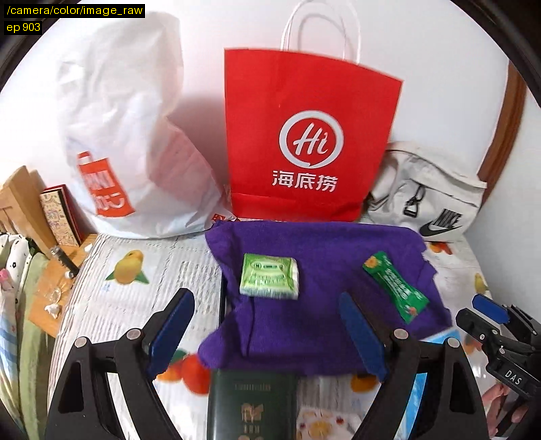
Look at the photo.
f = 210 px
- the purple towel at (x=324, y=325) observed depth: 9.6 inches.
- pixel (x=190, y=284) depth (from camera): 10.7 inches.
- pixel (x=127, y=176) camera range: 7.4 inches.
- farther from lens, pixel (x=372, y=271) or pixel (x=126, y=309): Pixel (x=372, y=271).
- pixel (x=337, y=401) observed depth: 7.0 inches.
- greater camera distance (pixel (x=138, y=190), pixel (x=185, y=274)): Pixel (x=185, y=274).
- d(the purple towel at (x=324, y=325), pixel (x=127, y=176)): 11.8 inches.
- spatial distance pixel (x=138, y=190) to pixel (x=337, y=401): 13.6 inches.
